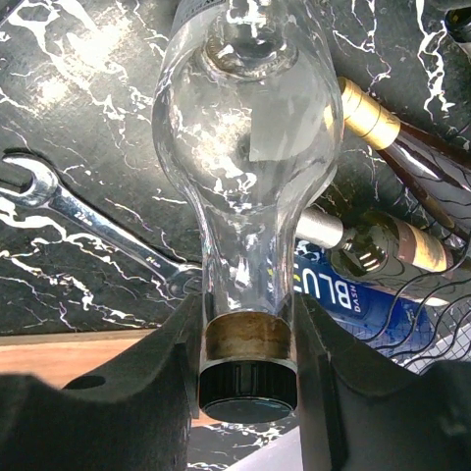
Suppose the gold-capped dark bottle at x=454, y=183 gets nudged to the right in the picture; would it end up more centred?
No
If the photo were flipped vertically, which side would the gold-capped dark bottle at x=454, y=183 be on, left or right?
Right
